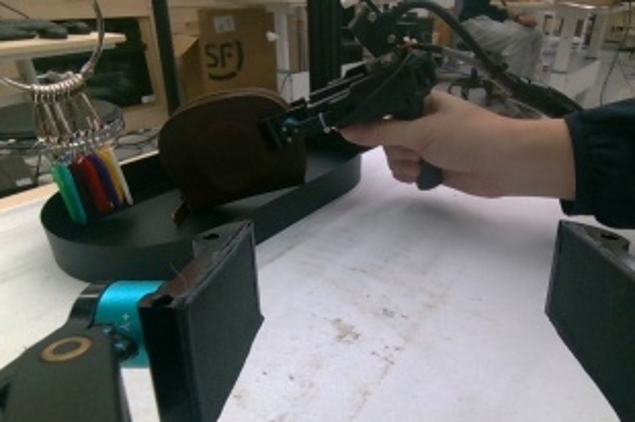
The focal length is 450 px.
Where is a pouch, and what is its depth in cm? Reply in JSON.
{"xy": [224, 166], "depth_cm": 34.7}
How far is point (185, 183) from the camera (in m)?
0.349
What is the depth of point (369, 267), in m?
0.314
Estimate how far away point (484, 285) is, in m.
0.300
